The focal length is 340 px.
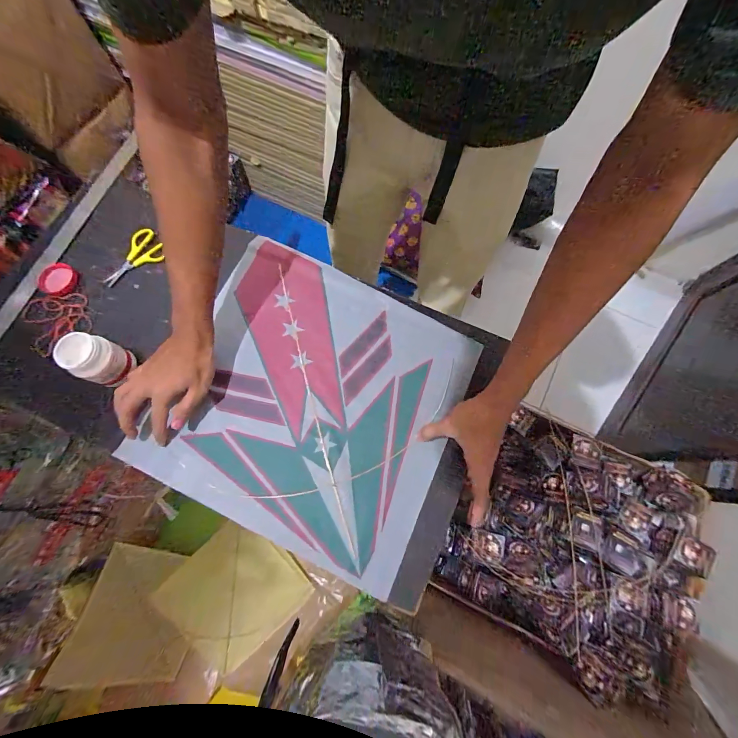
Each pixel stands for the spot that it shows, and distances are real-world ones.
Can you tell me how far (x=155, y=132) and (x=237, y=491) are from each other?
42.2 cm

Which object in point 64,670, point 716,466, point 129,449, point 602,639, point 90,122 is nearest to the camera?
point 129,449

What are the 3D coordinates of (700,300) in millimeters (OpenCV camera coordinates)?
(1137, -234, 1174)

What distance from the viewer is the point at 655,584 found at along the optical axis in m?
0.673

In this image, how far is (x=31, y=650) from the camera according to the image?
0.772m

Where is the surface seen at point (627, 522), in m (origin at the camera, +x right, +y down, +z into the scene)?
(0.517, 0.307, 0.686)

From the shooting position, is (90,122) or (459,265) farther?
(90,122)

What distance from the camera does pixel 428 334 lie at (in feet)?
1.733

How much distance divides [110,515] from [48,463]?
0.271 m

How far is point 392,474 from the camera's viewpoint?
47.1 centimetres

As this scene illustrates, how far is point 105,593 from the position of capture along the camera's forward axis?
2.915 feet

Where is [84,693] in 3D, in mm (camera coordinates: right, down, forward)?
(-716, 817, 861)

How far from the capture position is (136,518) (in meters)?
0.900

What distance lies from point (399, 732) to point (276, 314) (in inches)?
19.55

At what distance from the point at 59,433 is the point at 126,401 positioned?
0.361 m

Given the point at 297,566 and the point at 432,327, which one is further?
the point at 297,566

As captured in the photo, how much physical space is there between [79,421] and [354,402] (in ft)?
1.944

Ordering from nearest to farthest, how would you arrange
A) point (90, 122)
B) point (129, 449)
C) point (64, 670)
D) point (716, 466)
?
1. point (129, 449)
2. point (64, 670)
3. point (716, 466)
4. point (90, 122)

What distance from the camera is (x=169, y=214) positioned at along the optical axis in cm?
38.1

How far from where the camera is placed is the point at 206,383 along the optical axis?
459mm

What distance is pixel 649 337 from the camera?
1.348 meters

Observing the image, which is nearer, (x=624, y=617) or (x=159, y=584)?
(x=624, y=617)

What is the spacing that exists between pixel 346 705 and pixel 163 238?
1.680ft
